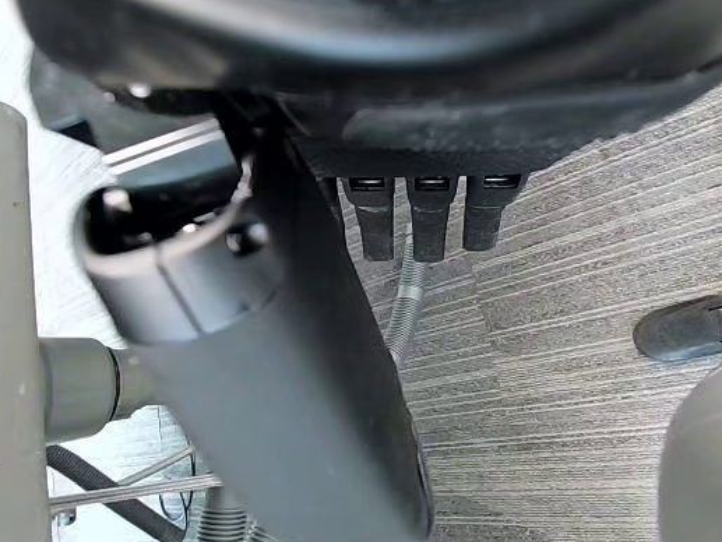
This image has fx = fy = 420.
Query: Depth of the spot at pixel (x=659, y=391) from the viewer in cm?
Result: I'd estimate 51.6 cm.
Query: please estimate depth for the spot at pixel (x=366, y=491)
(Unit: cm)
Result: Looks like 7.3 cm.
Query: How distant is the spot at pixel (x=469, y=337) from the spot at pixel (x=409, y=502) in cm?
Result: 62.0 cm or so.
